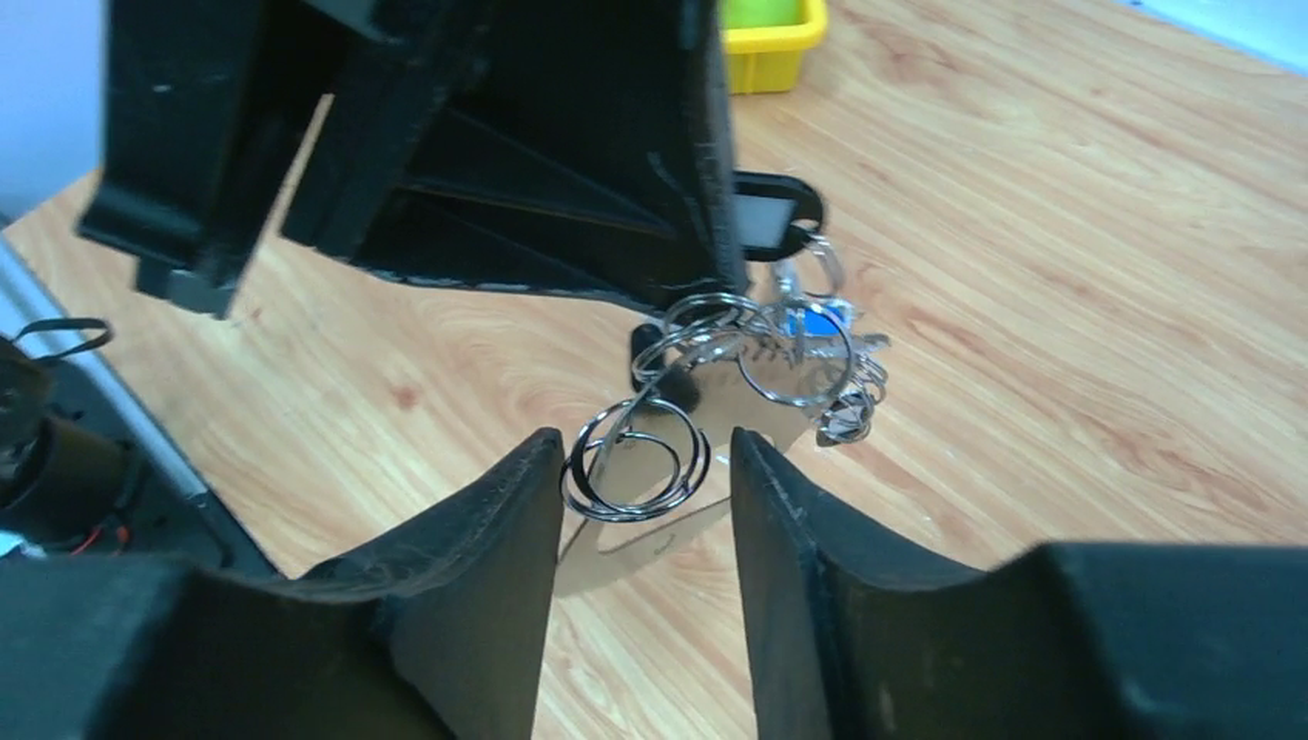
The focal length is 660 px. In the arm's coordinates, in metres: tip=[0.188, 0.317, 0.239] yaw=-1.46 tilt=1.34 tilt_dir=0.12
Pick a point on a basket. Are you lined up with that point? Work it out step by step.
Basket: at (765, 50)
Where the gripper would land, going straight down: (620, 446)
Gap right in the picture ≈ 0.076 m
Gap up in the picture ≈ 0.339 m
Picture right, in the arm's axes = (cos(yaw), sin(yaw)) = (cos(-1.46), sin(-1.46)) = (0.111, -0.994)
Picture up, in the arm's axes = (-sin(yaw), cos(yaw)) = (0.994, 0.111)
Move = gap right * picture right + gap up * picture up = 0.076 * (0.111, -0.994) + 0.339 * (0.994, 0.111) = (0.345, -0.038) m
New position = tip + move = (0.188, 0.317) + (0.345, -0.038) = (0.533, 0.279) m
Length of the move = sqrt(0.345^2 + (-0.038)^2) = 0.347 m
Lined up (within 0.02 m)? 0.347 >= 0.02, so no
